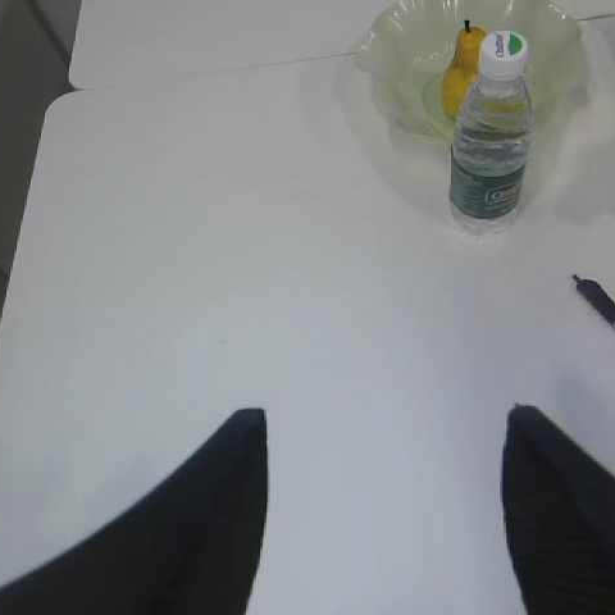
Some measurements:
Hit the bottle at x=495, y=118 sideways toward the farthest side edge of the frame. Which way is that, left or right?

Left.

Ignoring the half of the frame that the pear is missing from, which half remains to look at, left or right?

Right.

